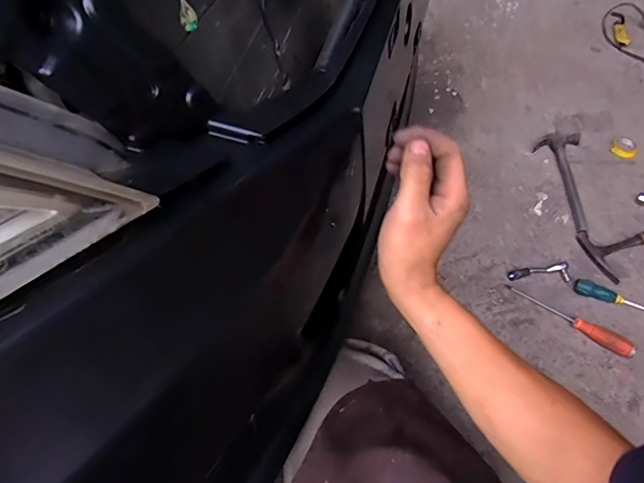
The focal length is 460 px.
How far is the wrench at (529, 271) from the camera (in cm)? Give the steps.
Edges: (506, 274), (570, 276)
Physical size parallel to the image plane: about 13.3 cm
Size in the image = sqrt((570 - 506)^2 + (276 - 274)^2) = 64 px
Distance = focal length * physical size / size in the image = 460 * 13.3 / 64 = 95.6 cm
